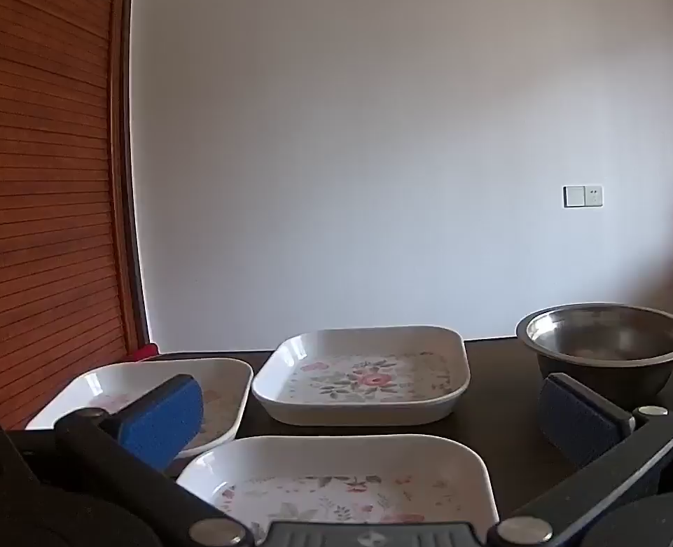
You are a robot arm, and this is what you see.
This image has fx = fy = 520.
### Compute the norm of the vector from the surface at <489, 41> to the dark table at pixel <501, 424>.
~1.9 m.

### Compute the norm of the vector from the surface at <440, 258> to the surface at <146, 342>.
~1.2 m.

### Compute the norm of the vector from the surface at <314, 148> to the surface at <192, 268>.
~0.7 m.

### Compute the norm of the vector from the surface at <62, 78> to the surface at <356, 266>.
~1.4 m.

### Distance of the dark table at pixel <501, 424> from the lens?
~0.3 m.

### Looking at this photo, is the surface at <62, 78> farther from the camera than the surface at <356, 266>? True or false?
False.

